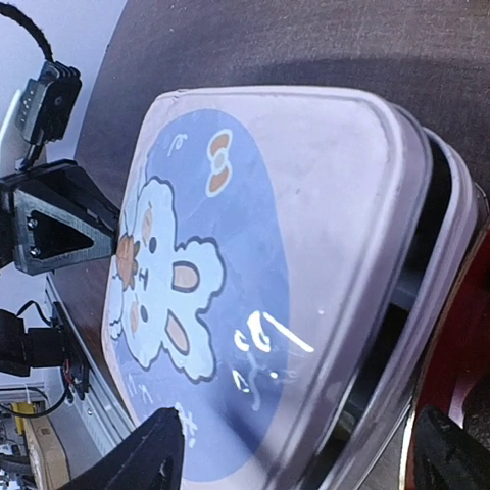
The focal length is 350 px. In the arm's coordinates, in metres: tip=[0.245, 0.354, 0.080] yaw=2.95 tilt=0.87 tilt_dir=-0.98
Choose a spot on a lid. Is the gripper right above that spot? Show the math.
Lid: pixel (273, 198)
Going straight down, the gripper lands at: (296, 428)
Gap right in the image ≈ -0.002 m
Gap up in the image ≈ 0.068 m
Image right, in the arm's axes = (cos(yaw), sin(yaw)) = (cos(2.95), sin(2.95)) = (-0.982, 0.190)
Image up, in the arm's axes = (-sin(yaw), cos(yaw)) = (-0.190, -0.982)
Move = gap right × image right + gap up × image up = -0.002 × (-0.982, 0.190) + 0.068 × (-0.190, -0.982) = (-0.011, -0.067) m
Target = tip + move = (0.245, 0.354) + (-0.011, -0.067) = (0.234, 0.287) m
Distance to move = √((-0.011)² + (-0.067)²) = 0.068 m
Lined up (within 0.02 m)? 0.068 ≥ 0.02, so no
